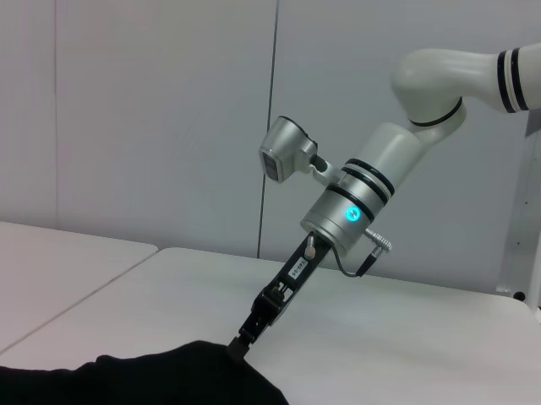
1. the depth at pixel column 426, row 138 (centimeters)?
52.6
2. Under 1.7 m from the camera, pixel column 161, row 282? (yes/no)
Yes
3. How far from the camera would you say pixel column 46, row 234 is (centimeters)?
86.6
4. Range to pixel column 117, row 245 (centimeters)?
84.1
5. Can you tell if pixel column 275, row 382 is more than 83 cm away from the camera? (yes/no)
No
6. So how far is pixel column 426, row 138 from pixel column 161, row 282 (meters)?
0.396
